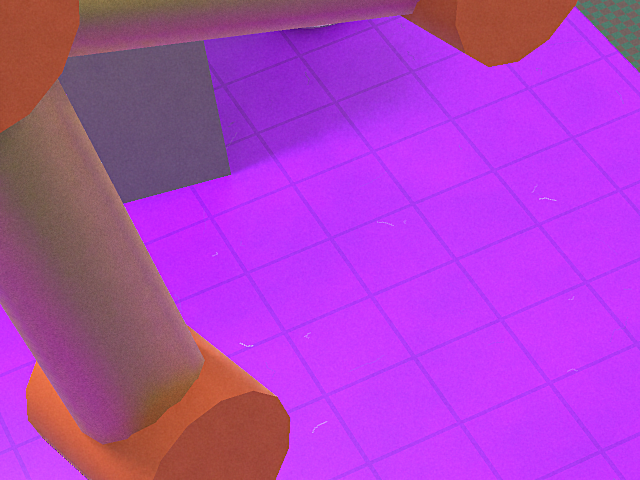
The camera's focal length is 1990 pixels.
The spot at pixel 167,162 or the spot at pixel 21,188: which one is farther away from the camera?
I think the spot at pixel 167,162.
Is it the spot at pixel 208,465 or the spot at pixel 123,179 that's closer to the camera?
The spot at pixel 208,465, I think.
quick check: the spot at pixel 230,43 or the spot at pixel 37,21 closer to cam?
The nearer one is the spot at pixel 37,21.
